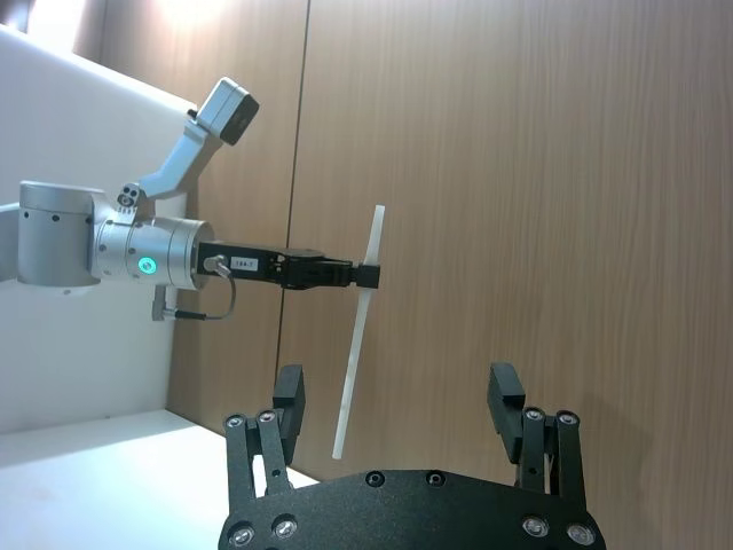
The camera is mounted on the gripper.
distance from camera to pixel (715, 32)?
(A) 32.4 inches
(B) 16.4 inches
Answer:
(B)
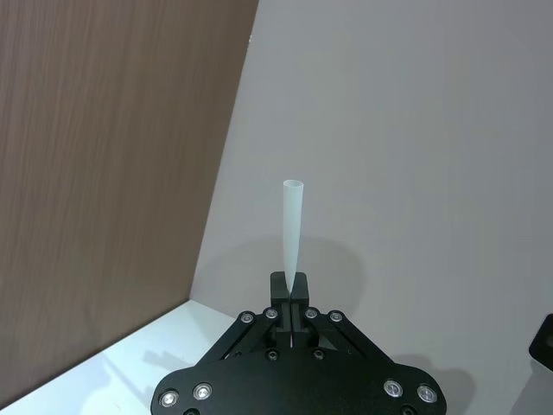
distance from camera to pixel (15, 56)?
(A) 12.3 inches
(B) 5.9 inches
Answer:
(A)
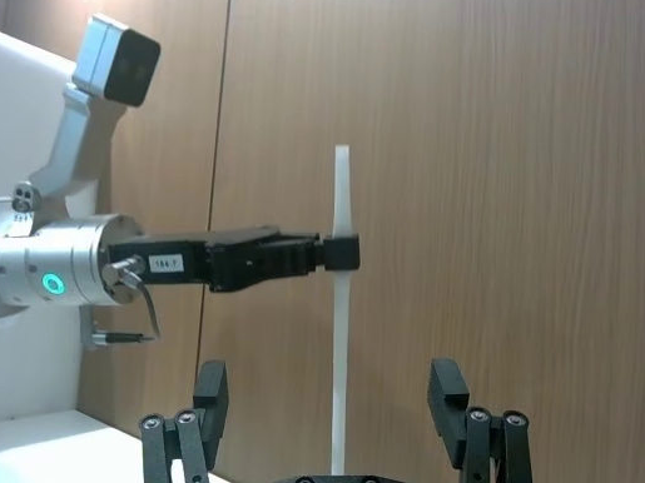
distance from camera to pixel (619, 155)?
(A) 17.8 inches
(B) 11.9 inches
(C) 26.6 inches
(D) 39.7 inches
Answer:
(A)
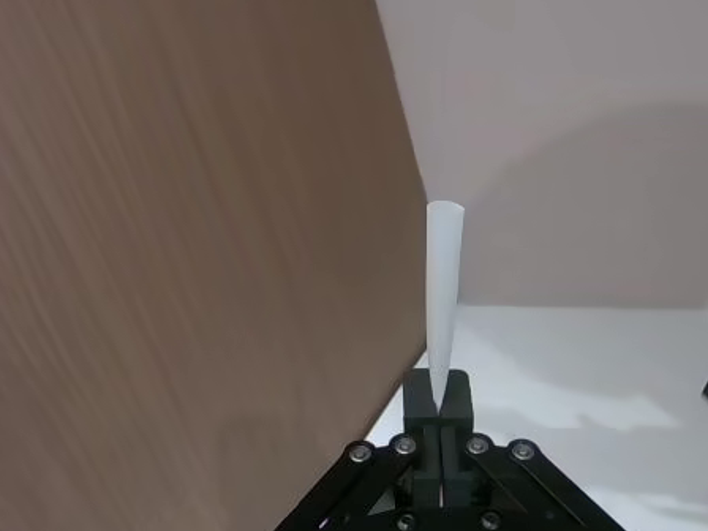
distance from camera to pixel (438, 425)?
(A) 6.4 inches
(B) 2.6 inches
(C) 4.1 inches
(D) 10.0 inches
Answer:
(A)
